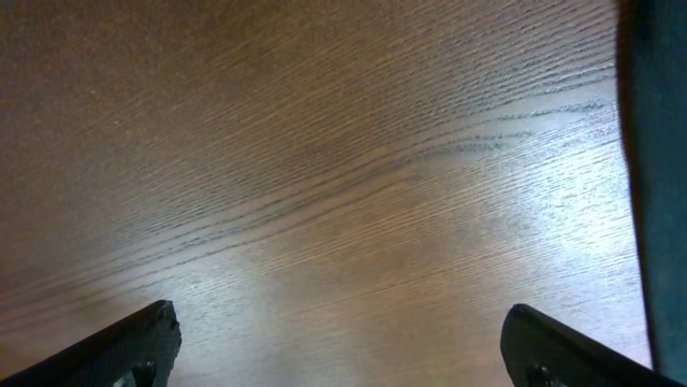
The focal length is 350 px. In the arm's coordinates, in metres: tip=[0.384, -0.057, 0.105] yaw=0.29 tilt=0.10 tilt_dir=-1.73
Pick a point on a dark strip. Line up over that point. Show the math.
Dark strip: at (657, 161)
Where the gripper would land: (350, 154)
Error right in the image ≈ 0.164 m
Error up in the image ≈ 0.001 m
Image right, in the arm's axes = (cos(yaw), sin(yaw)) = (cos(0.29), sin(0.29)) = (0.958, 0.286)
Image up, in the arm's axes = (-sin(yaw), cos(yaw)) = (-0.286, 0.958)
Move = error right × image right + error up × image up = 0.164 × (0.958, 0.286) + 0.001 × (-0.286, 0.958) = (0.157, 0.048) m
Target = tip + move = (0.384, -0.057) + (0.157, 0.048) = (0.541, -0.009) m
Distance to move = √(0.157² + 0.048²) = 0.164 m
Already lined up (within 0.02 m)? 0.164 ≥ 0.02, so no
